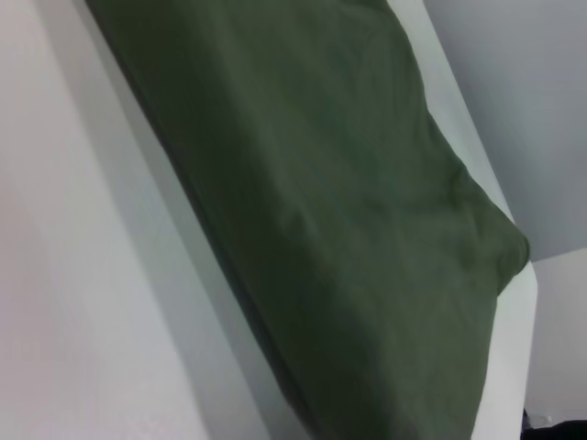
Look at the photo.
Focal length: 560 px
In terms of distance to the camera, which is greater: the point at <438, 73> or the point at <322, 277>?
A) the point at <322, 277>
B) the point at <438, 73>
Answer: B
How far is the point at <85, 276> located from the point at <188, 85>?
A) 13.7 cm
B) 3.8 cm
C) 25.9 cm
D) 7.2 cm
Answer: D
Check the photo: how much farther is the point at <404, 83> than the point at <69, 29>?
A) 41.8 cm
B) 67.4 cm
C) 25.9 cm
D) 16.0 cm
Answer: D
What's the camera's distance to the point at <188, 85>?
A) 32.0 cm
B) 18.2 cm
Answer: B
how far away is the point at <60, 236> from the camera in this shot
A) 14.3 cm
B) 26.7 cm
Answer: A
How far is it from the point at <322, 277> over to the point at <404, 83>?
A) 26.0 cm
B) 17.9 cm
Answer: B
